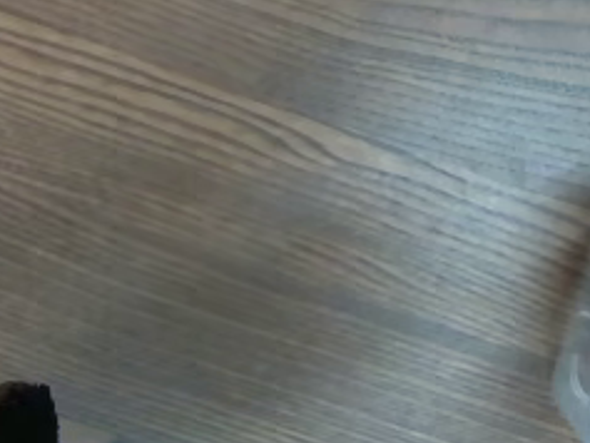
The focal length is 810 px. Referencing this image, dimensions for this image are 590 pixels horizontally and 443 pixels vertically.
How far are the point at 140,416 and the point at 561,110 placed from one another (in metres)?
0.237

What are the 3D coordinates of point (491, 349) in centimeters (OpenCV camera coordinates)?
(9.3, 6.0, 37.7)

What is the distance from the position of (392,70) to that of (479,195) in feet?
0.233

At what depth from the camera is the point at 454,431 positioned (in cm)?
38.0

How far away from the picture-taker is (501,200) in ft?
1.220

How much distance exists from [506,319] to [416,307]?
4.3cm

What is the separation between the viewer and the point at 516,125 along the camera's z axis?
369 mm

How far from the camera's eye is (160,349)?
0.383 meters

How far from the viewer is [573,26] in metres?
0.365

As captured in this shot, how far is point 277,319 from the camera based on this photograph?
380mm

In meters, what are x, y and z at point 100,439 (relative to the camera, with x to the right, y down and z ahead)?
(-0.083, 0.095, 0.387)

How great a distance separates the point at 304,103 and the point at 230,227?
0.215 feet

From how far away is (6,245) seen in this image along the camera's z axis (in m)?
0.384

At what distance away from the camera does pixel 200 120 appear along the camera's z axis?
14.81 inches

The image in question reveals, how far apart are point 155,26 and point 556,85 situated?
187mm

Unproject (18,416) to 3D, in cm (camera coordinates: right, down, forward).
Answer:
(-2.9, 2.1, 9.7)

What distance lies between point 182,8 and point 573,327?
0.770ft

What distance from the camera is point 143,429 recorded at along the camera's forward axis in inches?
15.20
